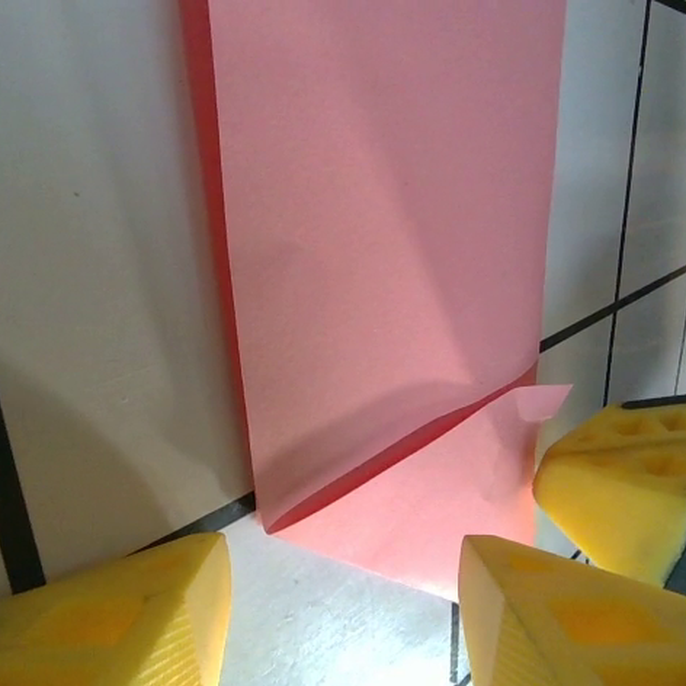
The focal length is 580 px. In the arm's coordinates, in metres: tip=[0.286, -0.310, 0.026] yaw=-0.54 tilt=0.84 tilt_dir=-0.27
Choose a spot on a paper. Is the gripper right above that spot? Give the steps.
Paper: pixel (380, 134)
Spot straight below the gripper: (277, 525)
Gap right in the image ≈ 0.026 m
Gap up in the image ≈ 0.068 m
Image right, in the arm's axes = (cos(yaw), sin(yaw)) = (cos(-0.54), sin(-0.54)) = (0.858, -0.514)
Image up, in the arm's axes = (-sin(yaw), cos(yaw)) = (0.514, 0.858)
Move = gap right * image right + gap up * image up = 0.026 * (0.858, -0.514) + 0.068 * (0.514, 0.858) = (0.057, 0.045) m
Target = tip + move = (0.286, -0.310) + (0.057, 0.045) = (0.343, -0.265) m
Distance to move = sqrt(0.057^2 + 0.045^2) = 0.073 m
Lined up (within 0.02 m)? 0.073 >= 0.02, so no
